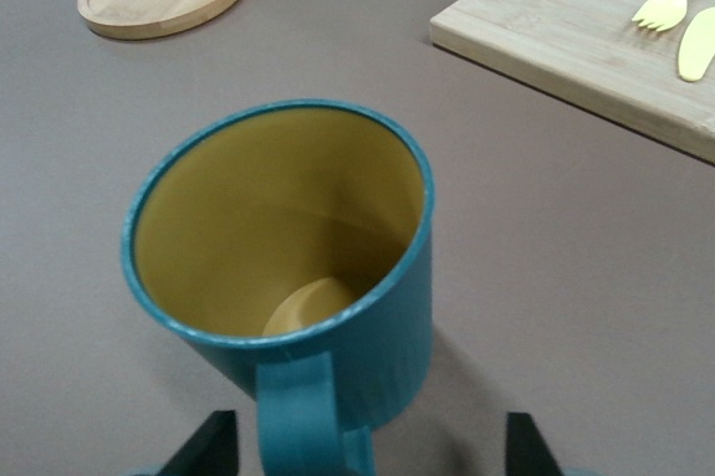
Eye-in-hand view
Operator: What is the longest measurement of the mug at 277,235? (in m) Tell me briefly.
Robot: The estimate for the length of the mug at 277,235 is 0.114 metres.
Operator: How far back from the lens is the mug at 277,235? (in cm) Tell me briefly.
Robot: Relative to the camera, the mug at 277,235 sits at a depth of 18.7 centimetres.
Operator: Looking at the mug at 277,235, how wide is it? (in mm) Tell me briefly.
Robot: The mug at 277,235 is roughly 65 millimetres across.
